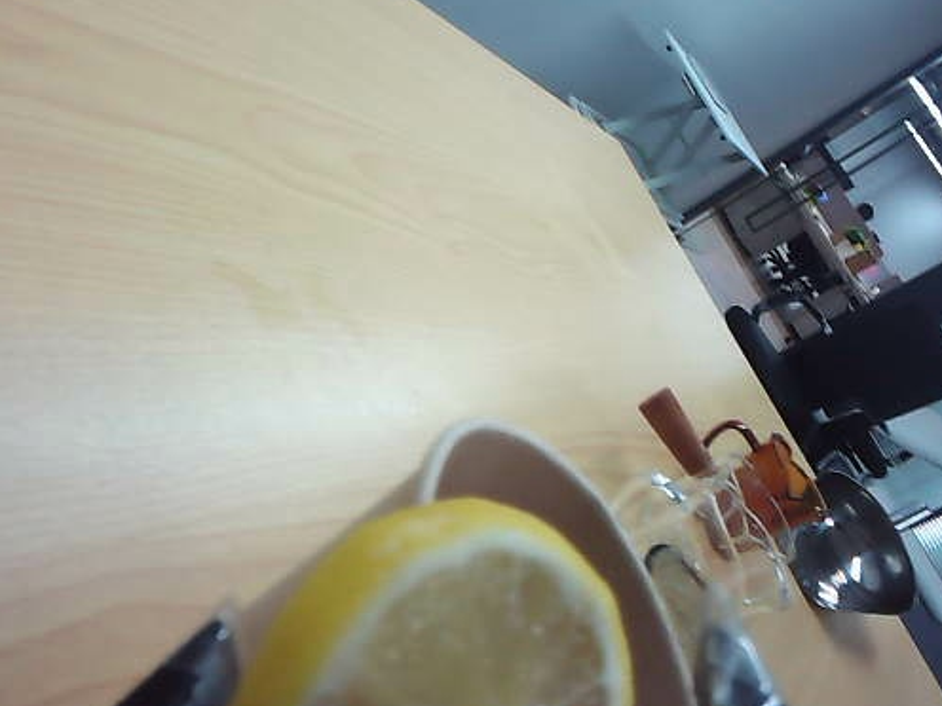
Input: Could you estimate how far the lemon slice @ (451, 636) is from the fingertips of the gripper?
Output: My estimate: 0.1 in.
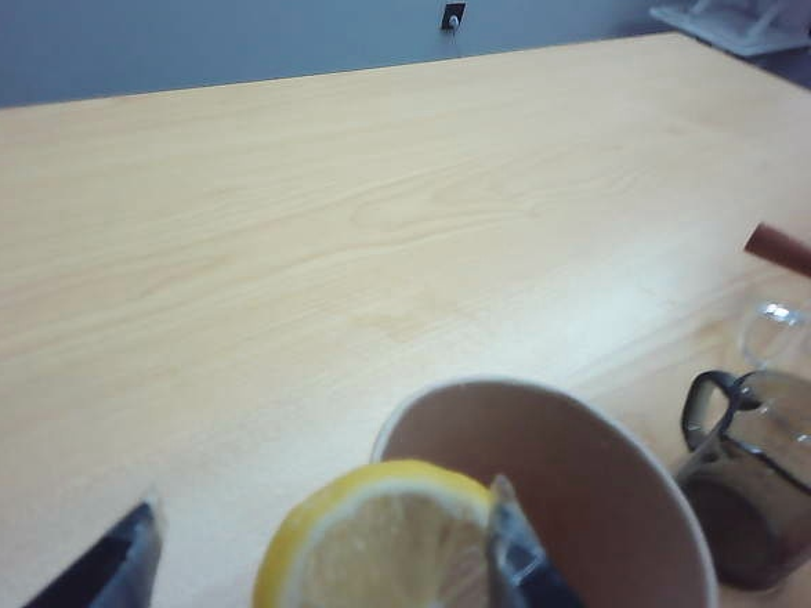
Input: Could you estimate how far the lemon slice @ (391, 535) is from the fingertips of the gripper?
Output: My estimate: 0.8 in.
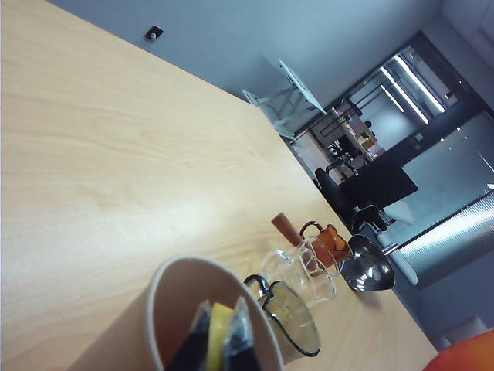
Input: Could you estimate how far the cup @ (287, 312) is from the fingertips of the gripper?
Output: My estimate: 7.9 in.
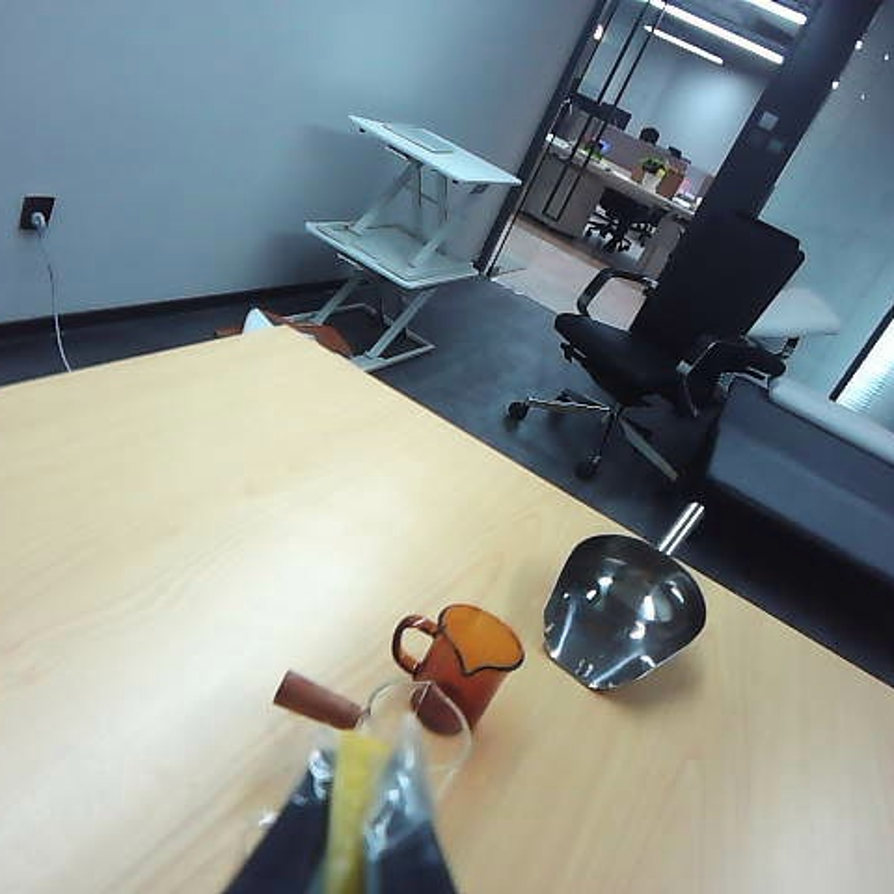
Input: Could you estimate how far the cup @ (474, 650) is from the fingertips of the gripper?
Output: My estimate: 17.0 in.
